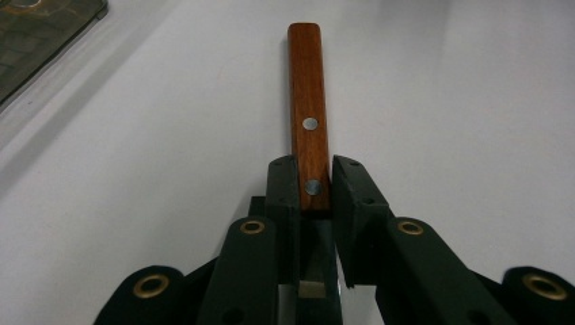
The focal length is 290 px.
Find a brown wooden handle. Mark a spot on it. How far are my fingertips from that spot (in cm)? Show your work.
Where the fingertips would meet: pixel (314, 179), depth: about 11.2 cm
Brown wooden handle: pixel (309, 152), depth: about 9.5 cm
Ahead = object depth - fingertip depth = 9.5 - 11.2 = -1.7 cm
Right of the fingertips: about -0.3 cm
Down from the fingertips: about -1.0 cm
Straight-line distance = sqrt(ahead^2 + right^2 + down^2) = sqrt((-1.7)^2 + (-0.3)^2 + (-1.0)^2) = 2.0 cm
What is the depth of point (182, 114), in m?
0.126
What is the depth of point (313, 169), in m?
0.093
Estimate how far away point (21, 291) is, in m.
0.092
